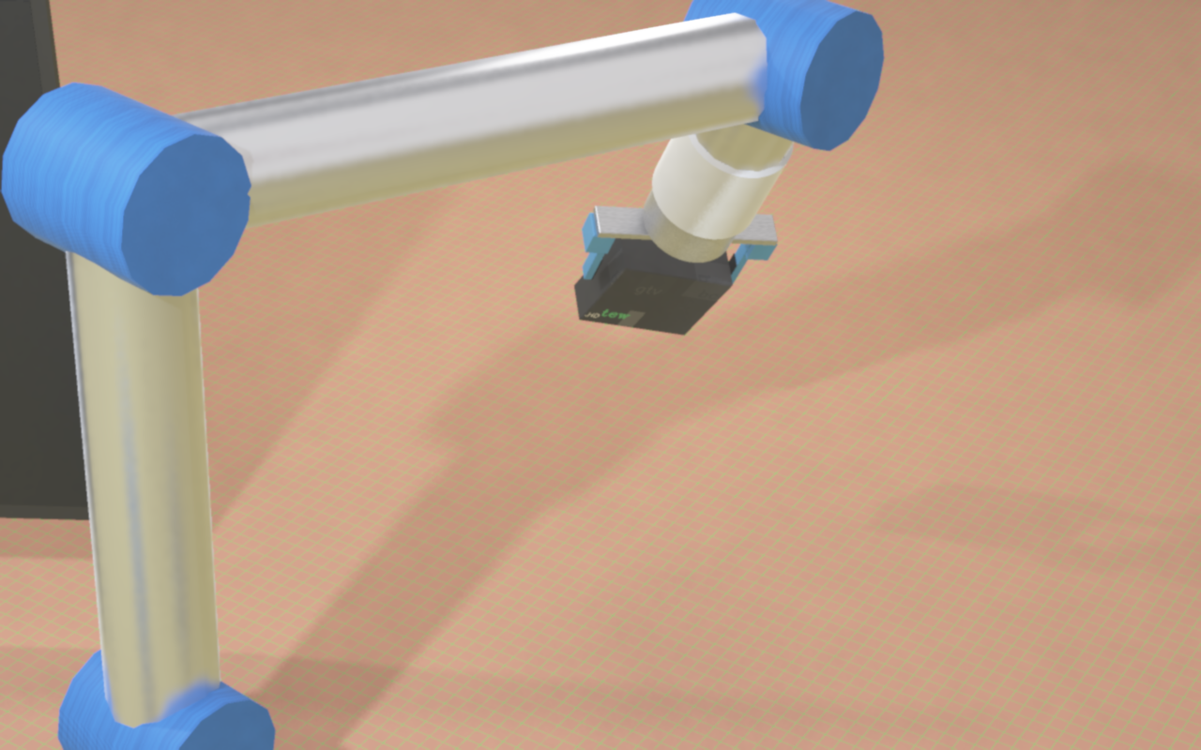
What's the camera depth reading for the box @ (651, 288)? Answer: Depth: 1.62 meters.
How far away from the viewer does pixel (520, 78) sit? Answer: It's roughly 1.31 meters from the lens.
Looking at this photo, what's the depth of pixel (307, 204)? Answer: Around 1.25 meters.
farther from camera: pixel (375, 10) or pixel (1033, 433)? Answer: It would be pixel (375, 10).
